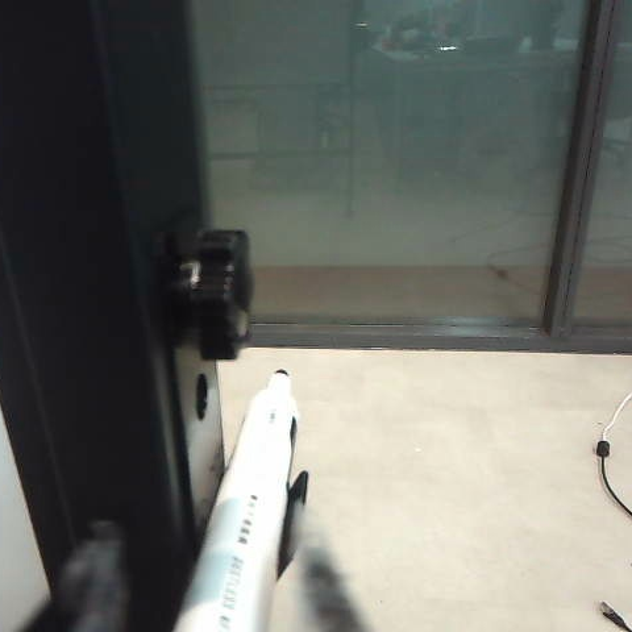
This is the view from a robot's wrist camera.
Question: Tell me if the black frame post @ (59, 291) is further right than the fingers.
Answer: no

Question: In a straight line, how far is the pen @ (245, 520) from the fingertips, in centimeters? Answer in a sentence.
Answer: The pen @ (245, 520) sits 1.6 cm from the gripper's fingertips.

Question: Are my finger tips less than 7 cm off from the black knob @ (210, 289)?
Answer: yes

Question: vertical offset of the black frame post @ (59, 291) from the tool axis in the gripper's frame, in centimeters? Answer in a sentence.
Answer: For the arm to point straight at the black frame post @ (59, 291), its up/down shift in the gripper frame is 4.0 cm up.

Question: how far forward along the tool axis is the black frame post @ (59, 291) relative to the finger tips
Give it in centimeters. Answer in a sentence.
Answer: Measured along the approach axis, the fingertips are short of the black frame post @ (59, 291) by 1.2 cm.

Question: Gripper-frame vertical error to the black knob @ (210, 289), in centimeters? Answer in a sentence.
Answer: In the tool frame, the vertical correction needed to align with the black knob @ (210, 289) is 3.6 cm up.

